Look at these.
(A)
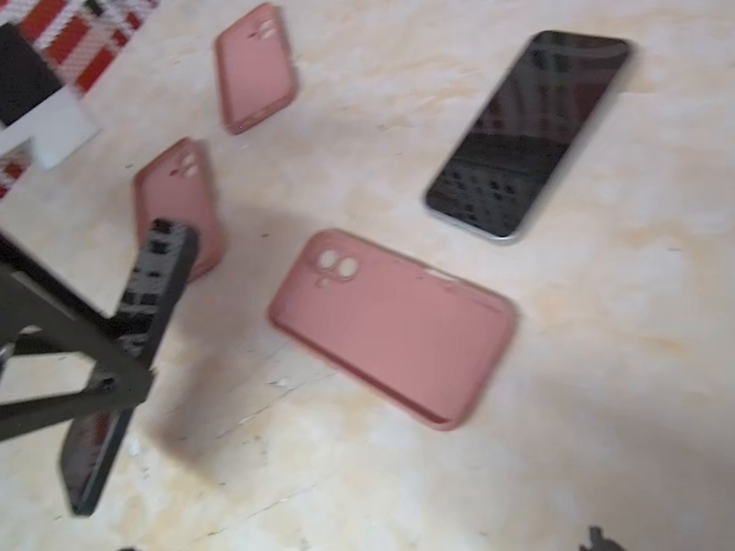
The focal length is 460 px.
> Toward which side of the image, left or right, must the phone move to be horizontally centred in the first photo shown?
Left
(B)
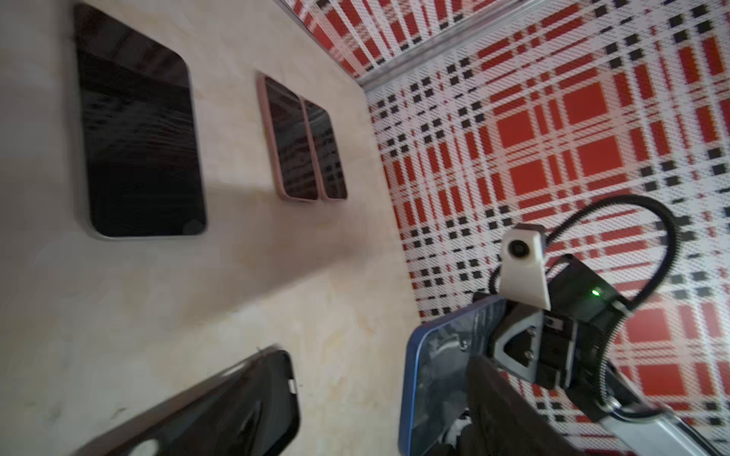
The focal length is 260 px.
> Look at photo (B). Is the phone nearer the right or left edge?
Left
